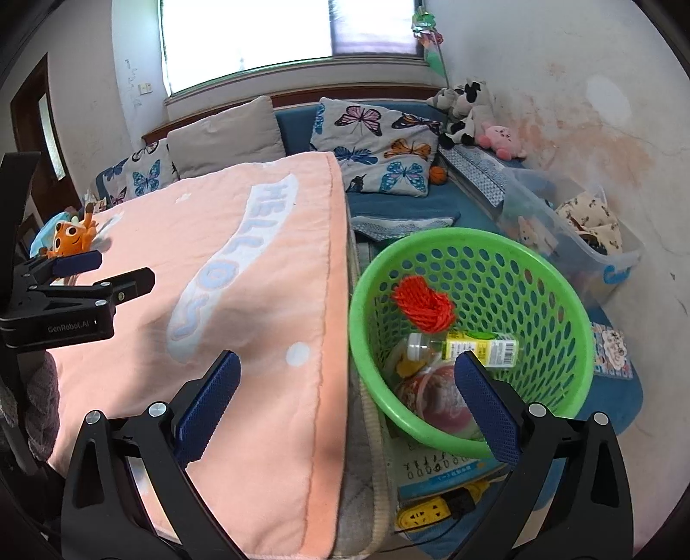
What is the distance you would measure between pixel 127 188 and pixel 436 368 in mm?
1640

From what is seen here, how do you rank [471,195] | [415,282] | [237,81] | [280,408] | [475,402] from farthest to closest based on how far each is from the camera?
[237,81]
[471,195]
[415,282]
[280,408]
[475,402]

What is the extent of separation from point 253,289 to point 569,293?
36.5 centimetres

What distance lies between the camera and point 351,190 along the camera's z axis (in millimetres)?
1085

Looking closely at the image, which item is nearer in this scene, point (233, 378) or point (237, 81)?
point (233, 378)

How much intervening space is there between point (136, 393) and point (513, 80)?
1.435 m

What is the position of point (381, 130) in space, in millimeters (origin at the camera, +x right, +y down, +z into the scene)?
(156, -666, 1062)

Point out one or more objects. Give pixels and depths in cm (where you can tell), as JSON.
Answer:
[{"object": "yellow power strip", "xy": [431, 511]}, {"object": "small bottle", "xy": [466, 347]}, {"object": "bed", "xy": [242, 302], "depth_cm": 26.1}]

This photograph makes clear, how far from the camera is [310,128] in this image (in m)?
1.129

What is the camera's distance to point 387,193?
1051mm

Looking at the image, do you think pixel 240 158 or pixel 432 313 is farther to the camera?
pixel 240 158

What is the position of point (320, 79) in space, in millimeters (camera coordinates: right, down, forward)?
(-195, -1420, 1508)

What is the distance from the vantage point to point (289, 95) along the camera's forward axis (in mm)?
1256

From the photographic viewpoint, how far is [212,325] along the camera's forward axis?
24.1 centimetres

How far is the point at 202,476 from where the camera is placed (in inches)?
5.25

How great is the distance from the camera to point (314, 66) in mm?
1439

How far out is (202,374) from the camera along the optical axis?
200mm

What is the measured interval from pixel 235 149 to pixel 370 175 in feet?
2.106
